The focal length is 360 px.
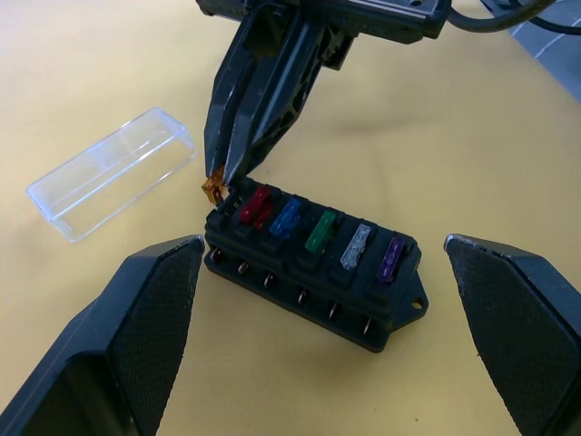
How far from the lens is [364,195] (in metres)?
0.199

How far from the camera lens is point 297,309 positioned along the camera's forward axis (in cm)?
16.2

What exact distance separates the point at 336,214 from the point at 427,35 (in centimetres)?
8.0

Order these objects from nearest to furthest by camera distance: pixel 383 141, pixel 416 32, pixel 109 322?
pixel 109 322 → pixel 416 32 → pixel 383 141

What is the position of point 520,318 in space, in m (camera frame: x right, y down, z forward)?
(0.046, 0.020, 0.070)

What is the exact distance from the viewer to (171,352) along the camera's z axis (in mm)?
77

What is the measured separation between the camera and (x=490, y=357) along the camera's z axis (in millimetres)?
81

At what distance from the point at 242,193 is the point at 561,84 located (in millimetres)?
238

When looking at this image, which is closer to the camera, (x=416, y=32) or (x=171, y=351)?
(x=171, y=351)

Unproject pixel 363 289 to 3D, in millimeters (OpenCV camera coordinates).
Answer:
(31, 30, 148)

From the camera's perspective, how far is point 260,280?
171mm

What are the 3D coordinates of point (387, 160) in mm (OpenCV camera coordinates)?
(57, -34, 211)

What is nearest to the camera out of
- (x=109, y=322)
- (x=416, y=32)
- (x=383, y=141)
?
(x=109, y=322)

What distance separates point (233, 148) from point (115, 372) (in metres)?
0.111

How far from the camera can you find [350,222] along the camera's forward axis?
0.164m

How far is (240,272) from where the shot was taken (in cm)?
17.3

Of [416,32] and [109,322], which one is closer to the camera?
[109,322]

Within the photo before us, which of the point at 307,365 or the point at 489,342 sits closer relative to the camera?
the point at 489,342

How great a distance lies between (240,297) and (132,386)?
0.111m

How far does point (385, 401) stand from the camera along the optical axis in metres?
0.139

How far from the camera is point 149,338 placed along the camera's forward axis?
0.222 feet

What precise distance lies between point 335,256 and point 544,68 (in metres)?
0.230

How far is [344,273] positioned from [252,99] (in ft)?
0.262
